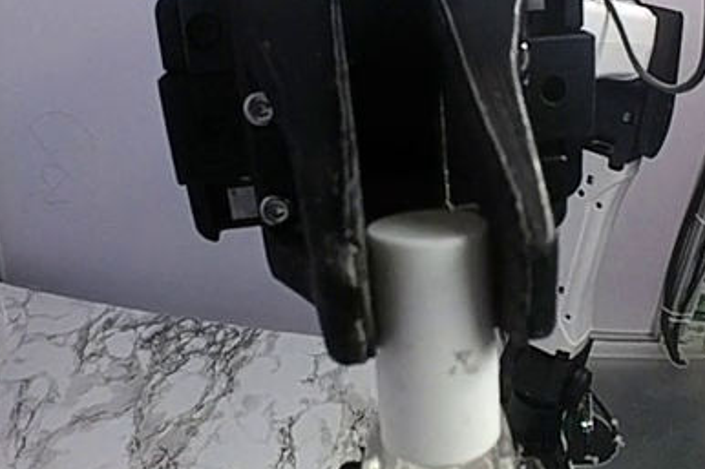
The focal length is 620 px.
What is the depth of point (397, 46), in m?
0.123
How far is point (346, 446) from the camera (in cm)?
58.2
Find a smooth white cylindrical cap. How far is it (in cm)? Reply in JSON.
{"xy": [437, 364], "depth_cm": 7.1}
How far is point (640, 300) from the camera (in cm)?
83.4
